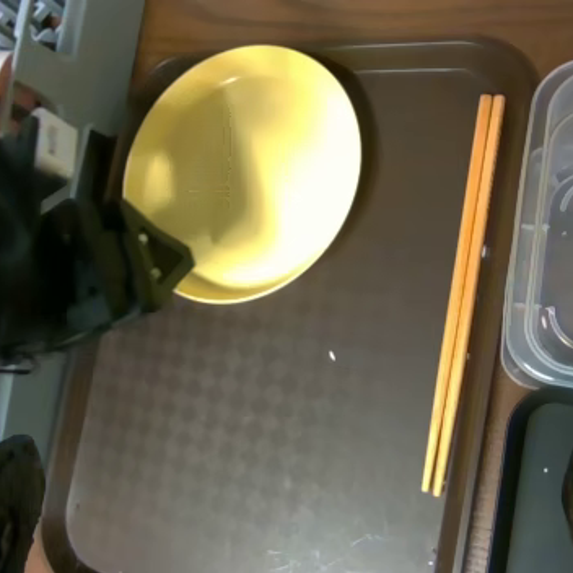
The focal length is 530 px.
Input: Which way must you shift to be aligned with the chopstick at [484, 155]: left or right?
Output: Right
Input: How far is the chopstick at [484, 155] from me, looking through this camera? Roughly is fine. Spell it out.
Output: Thirty-two centimetres
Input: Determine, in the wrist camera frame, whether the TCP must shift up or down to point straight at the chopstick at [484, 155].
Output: Up
